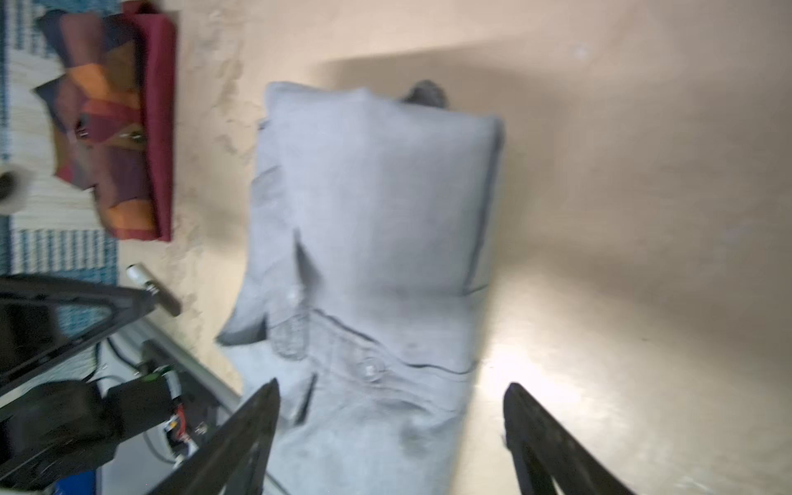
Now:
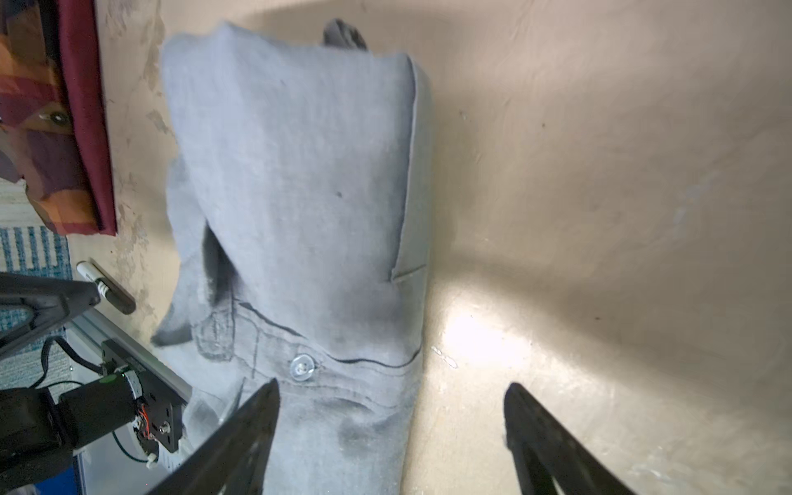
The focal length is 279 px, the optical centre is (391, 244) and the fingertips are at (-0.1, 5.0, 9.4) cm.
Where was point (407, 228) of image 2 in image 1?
[483, 251]
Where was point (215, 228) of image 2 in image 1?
[309, 243]
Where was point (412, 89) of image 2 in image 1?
[498, 142]
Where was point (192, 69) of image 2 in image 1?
[315, 116]
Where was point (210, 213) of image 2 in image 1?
[306, 230]
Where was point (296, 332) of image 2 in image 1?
[369, 337]
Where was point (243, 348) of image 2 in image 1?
[317, 349]
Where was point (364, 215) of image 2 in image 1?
[450, 238]
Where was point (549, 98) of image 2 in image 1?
[601, 148]
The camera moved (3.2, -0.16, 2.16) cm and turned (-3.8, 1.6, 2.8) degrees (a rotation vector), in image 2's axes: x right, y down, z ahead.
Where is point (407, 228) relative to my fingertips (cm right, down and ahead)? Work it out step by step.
Same point in image 1: (483, 251)
Lens distortion: small
Corrected for the turn = (483, 251) rotated by (3.8, -1.6, -2.8) degrees = (474, 228)
Shift in x = 474 - 407 = 67 px
Pixels from centre = 474 - 391 = 83 px
Depth = (focal length * move right - pixels from centre * move ahead) / shift = (279 * 3.2 - 83 * 2.16) / 67 = (892.8 - 179.28) / 67 = 713.52 / 67 = 10.6 cm
Right of the camera = (x - centre x) * depth / focal length = (407 - 391) * 10.6 / 279 = 0.6 cm
Down from the camera = (y - centre y) * depth / focal length = (228 - 244) * 10.6 / 279 = -0.6 cm
From the fingertips = (right, down, depth) - fingertips = (0.6, -0.6, 10.6) - (-0.1, 5.0, 9.4) = (0.7, -5.6, 1.2) cm
Would the fingertips close on that exact spot? no
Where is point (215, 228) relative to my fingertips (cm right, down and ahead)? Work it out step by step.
Same point in image 1: (309, 243)
Lens distortion: small
Corrected for the turn = (309, 243) rotated by (3.8, -1.6, -2.8) degrees = (300, 229)
Shift in x = 300 - 215 = 85 px
Pixels from centre = 300 - 391 = -91 px
Depth = (focal length * move right - pixels from centre * move ahead) / shift = (279 * 3.2 - (-91) * 2.16) / 85 = (892.8 - (-196.56)) / 85 = 1089.36 / 85 = 12.8 cm
Right of the camera = (x - centre x) * depth / focal length = (215 - 391) * 12.8 / 279 = -8.1 cm
Down from the camera = (y - centre y) * depth / focal length = (228 - 244) * 12.8 / 279 = -0.7 cm
From the fingertips = (right, down, depth) - fingertips = (-8.1, -0.7, 12.8) - (-0.1, 5.0, 9.4) = (-8.0, -5.7, 3.4) cm
Would the fingertips close on that exact spot? no
